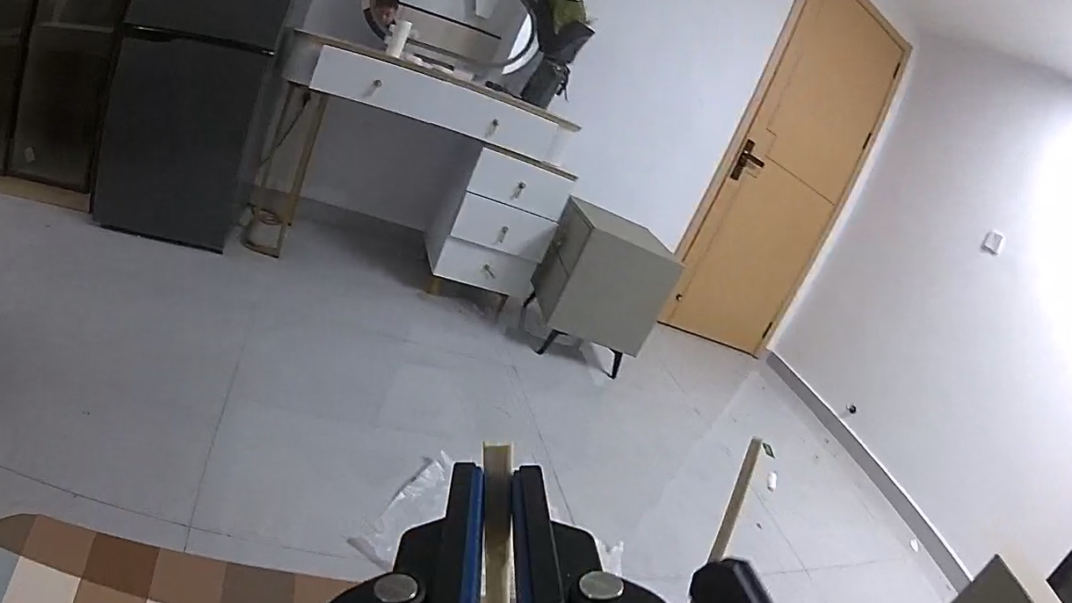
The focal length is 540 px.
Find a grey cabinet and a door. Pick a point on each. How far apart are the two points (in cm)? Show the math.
Grey cabinet: pixel (609, 278), depth: about 165.8 cm
Door: pixel (793, 163), depth: about 228.2 cm
Gap across the image: about 132.9 cm
Depth gap = 228.2 - 165.8 = 62.4 cm
Total distance = sqrt(gap across the image^2 + depth gap^2) = sqrt(132.9^2 + 62.4^2) = 146.8 cm
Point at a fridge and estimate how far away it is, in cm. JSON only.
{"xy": [213, 40], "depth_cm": 114.1}
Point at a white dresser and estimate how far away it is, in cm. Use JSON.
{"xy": [505, 181], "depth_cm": 163.6}
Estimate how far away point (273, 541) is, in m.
0.81
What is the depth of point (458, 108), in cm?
146.4
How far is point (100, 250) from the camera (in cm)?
124.2
